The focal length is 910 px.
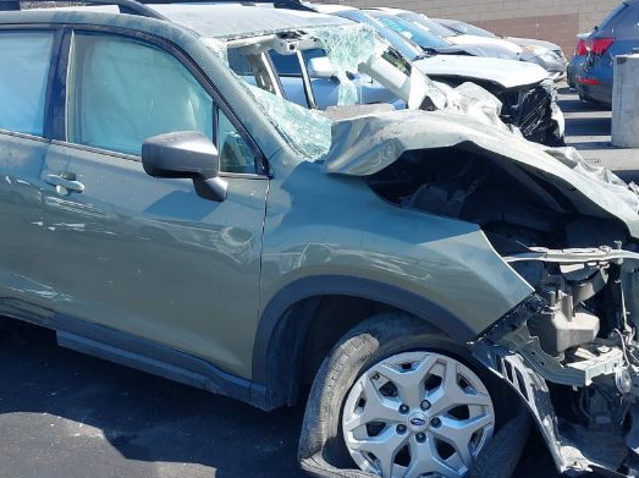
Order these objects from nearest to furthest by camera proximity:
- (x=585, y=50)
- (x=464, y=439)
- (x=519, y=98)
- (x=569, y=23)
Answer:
(x=464, y=439)
(x=519, y=98)
(x=585, y=50)
(x=569, y=23)

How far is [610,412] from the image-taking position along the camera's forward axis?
343 centimetres

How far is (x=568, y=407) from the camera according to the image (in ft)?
11.5

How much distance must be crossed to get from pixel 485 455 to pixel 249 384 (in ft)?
3.41

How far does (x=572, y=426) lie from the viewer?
347cm

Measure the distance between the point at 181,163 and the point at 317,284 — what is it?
71 cm

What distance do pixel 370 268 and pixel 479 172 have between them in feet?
2.18

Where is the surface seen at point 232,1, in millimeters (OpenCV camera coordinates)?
(-484, -1319, 5142)

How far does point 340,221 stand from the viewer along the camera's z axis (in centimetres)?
355

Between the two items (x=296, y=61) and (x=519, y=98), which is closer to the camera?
(x=296, y=61)

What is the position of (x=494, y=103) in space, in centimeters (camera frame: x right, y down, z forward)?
(110, -85, 579)

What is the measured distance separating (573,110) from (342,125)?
42.5ft

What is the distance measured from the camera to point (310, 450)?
3.59m

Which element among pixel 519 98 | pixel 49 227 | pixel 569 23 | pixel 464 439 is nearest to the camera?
pixel 464 439

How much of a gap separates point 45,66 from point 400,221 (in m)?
2.09

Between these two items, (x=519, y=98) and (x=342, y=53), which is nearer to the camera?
(x=342, y=53)

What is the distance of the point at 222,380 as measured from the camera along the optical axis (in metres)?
3.96

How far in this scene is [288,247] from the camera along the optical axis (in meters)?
3.63

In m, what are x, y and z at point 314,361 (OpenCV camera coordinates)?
(-0.02, 0.53, 3.92)

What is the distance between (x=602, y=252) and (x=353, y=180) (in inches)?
38.6

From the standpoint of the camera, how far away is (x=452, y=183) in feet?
12.2

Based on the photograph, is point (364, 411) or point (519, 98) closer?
point (364, 411)

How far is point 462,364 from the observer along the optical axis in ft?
11.3
